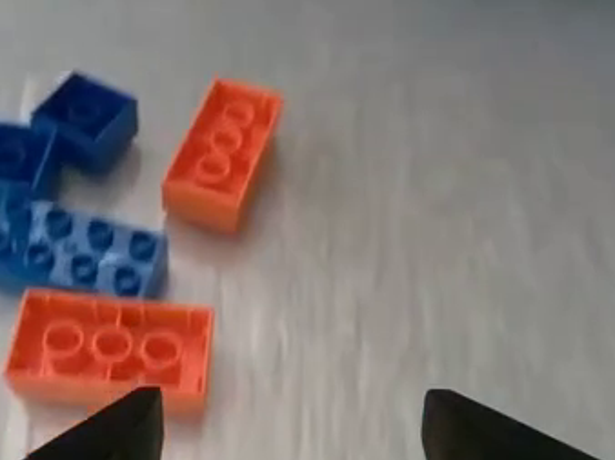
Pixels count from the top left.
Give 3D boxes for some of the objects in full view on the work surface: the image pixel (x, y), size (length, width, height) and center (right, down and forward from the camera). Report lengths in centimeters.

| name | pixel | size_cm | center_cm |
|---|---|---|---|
| orange toy brick | [210, 182] | [6.6, 3.3, 3.0] | [-3.6, -2.6, 25.2] |
| blue toy brick | [93, 122] | [3.5, 3.5, 2.9] | [-9.2, -3.8, 24.7] |

